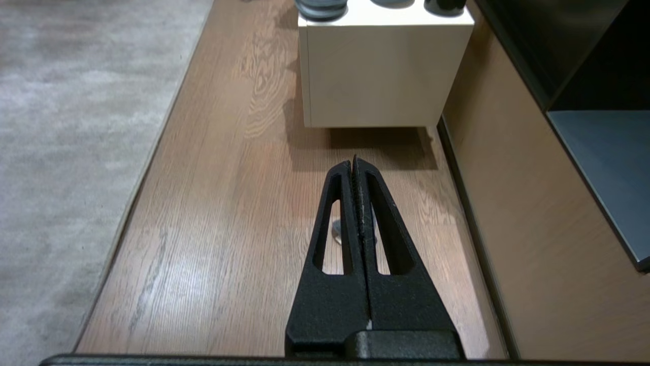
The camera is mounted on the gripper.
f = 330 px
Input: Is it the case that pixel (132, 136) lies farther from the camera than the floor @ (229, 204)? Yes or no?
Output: yes
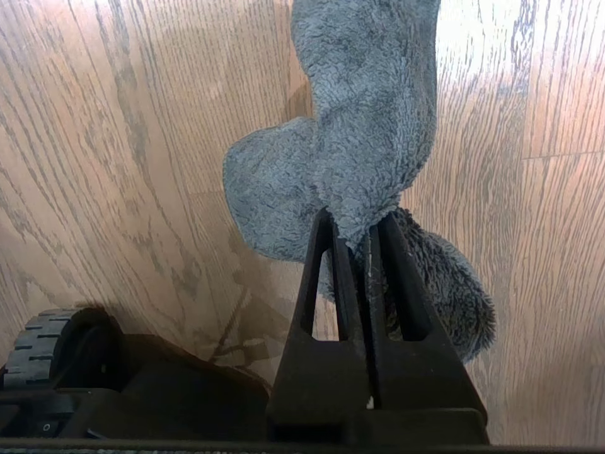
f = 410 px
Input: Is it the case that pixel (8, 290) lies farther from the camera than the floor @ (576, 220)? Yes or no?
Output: yes
